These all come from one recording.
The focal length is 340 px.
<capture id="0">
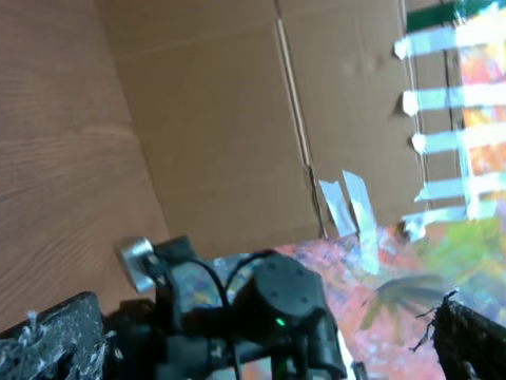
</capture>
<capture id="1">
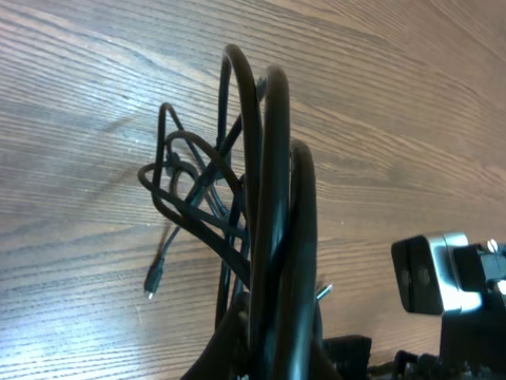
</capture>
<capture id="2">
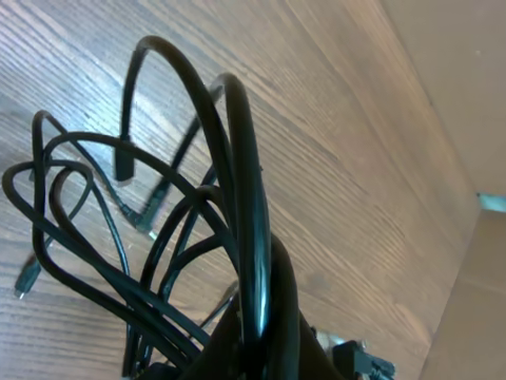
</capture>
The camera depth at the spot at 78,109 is 12.2 inches.
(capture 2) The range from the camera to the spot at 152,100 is 13.7 inches.
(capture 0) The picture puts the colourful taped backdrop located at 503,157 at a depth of 34.6 inches.
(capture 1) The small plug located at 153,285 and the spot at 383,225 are 13.5 inches apart.
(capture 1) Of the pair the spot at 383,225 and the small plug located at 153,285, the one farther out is the spot at 383,225.
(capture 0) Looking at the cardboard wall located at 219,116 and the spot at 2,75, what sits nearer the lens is the spot at 2,75.
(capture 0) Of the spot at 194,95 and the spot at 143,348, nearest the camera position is the spot at 143,348.
